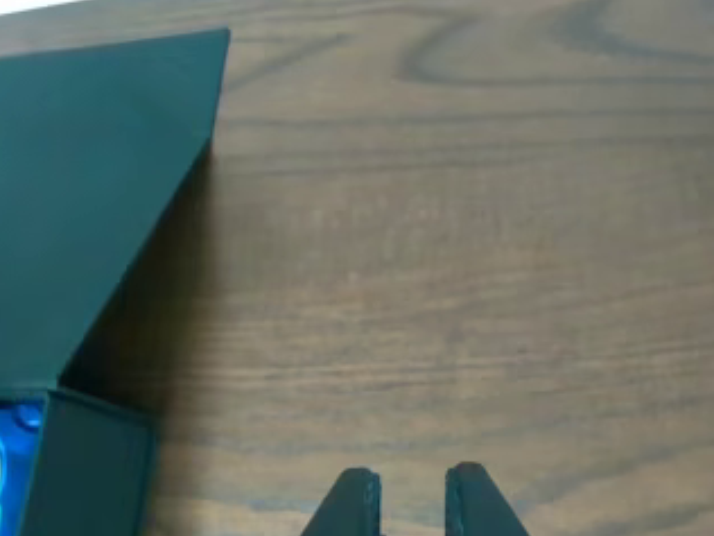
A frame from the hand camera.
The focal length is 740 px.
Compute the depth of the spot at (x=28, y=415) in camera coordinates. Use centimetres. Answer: I'd say 32.4 cm.
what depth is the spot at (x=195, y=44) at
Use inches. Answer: Somewhere near 18.3 in.
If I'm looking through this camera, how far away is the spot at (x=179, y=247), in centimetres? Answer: I'd say 41.4 cm.
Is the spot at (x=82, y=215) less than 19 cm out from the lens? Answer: No
